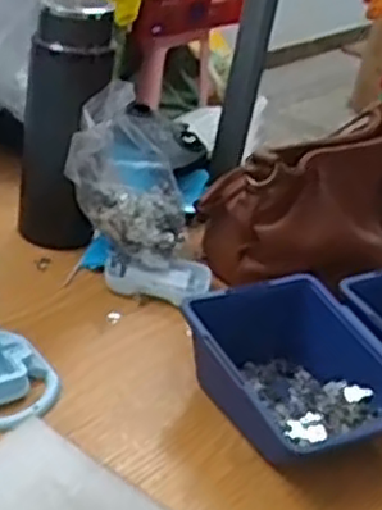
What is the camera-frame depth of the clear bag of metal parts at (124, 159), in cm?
73.1
